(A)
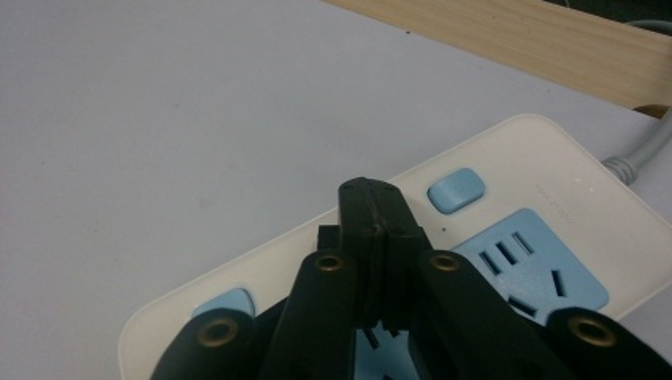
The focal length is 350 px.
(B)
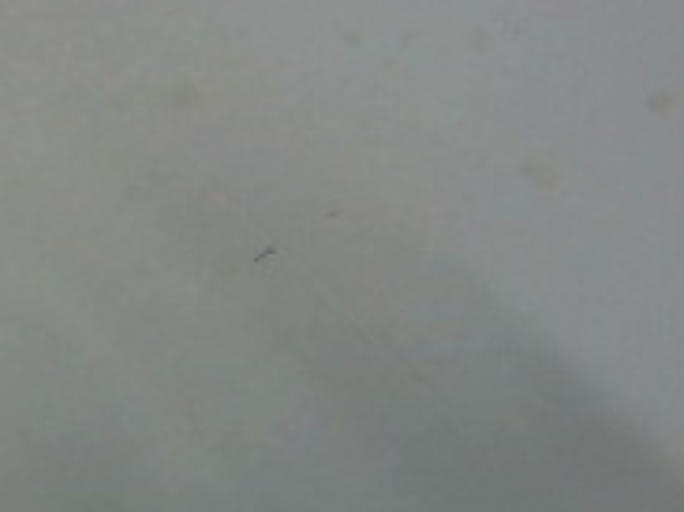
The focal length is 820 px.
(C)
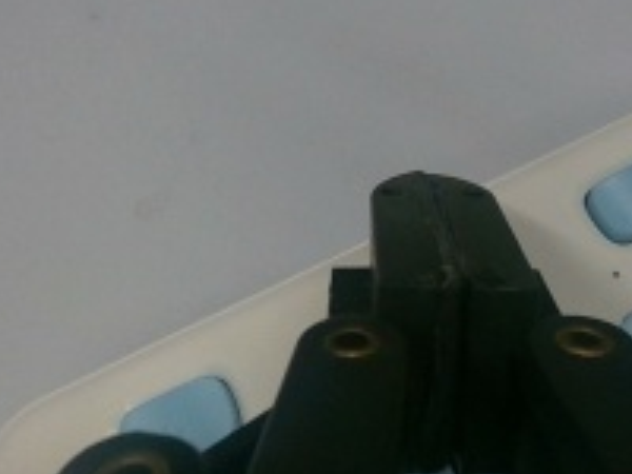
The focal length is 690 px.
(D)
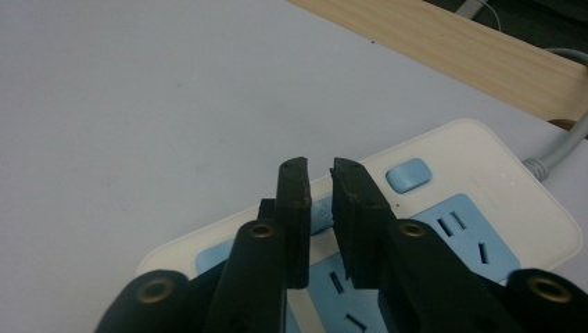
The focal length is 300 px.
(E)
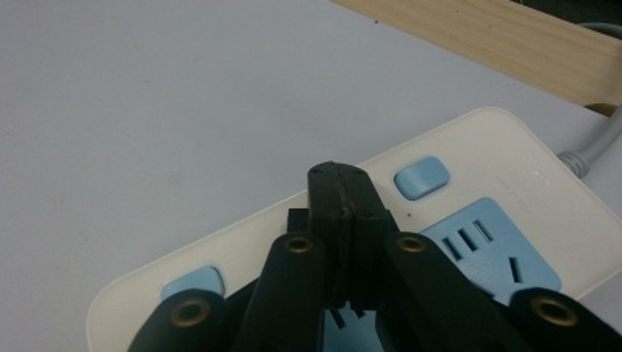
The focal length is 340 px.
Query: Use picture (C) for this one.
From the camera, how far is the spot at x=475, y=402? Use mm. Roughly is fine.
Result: 76 millimetres
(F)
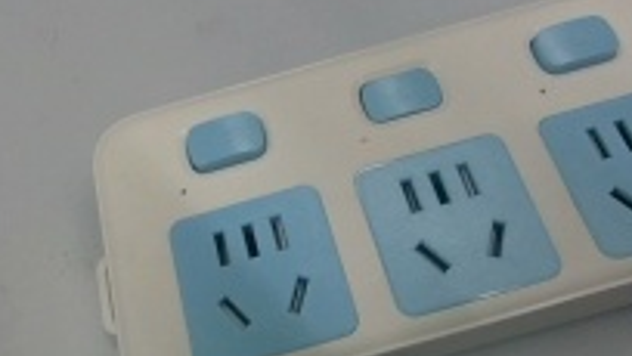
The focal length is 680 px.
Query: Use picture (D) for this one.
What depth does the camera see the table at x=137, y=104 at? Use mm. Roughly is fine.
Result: 187 millimetres
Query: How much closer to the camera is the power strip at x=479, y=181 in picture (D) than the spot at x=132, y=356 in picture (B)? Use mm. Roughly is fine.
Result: 39 millimetres
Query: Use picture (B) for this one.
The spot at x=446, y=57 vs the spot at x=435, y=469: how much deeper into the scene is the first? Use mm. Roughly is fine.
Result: 60 millimetres
